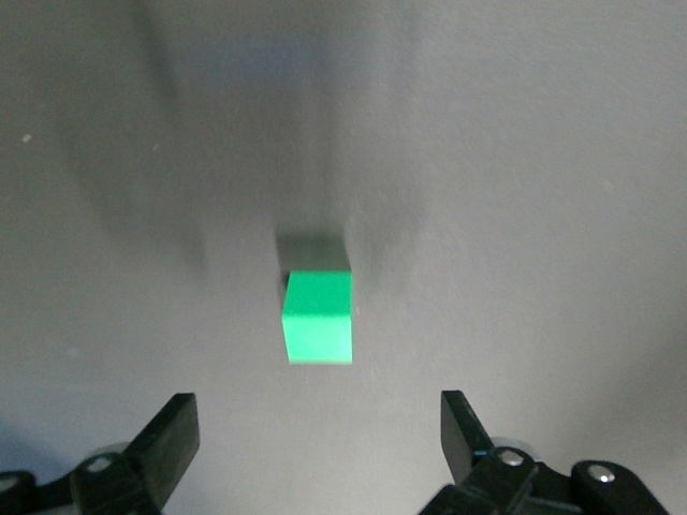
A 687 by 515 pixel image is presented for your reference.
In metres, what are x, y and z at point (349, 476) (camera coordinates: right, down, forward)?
(0.002, 0.199, 0.382)

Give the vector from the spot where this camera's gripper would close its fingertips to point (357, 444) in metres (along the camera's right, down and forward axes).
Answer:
(0.020, 0.090, 0.180)

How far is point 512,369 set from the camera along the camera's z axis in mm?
278

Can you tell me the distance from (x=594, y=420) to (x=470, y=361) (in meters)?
0.12

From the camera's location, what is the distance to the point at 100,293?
9.67 inches

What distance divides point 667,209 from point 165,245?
0.25 m

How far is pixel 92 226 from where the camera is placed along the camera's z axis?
21.6cm

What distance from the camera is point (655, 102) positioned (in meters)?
0.17

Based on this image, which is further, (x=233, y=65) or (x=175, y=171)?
(x=175, y=171)

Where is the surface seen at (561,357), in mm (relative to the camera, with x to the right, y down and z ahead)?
(140, 62, 269)

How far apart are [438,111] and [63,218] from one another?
0.633 ft

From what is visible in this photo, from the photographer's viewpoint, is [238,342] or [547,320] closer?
[547,320]

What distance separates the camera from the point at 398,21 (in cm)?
15.3

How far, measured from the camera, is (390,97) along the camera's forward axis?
0.17 metres

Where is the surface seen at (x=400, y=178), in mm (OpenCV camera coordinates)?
(25, -39, 194)

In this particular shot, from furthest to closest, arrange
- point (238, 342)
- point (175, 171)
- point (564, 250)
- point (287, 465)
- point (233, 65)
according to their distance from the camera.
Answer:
point (287, 465) > point (238, 342) > point (564, 250) > point (175, 171) > point (233, 65)

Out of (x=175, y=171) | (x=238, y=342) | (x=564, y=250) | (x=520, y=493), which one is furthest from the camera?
(x=238, y=342)

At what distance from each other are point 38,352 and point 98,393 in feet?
0.17

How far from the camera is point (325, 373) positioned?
287 millimetres

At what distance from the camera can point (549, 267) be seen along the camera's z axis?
8.79 inches

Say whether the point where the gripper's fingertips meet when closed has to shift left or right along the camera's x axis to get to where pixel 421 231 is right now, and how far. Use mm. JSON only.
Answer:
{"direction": "right", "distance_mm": 48}

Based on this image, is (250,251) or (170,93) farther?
(250,251)

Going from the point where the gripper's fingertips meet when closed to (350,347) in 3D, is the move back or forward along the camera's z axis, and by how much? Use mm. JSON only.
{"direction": "forward", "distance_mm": 51}

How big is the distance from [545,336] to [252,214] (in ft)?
0.62

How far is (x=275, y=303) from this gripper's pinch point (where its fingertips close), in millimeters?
96

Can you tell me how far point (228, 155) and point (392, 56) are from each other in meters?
0.08

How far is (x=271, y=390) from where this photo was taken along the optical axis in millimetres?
300
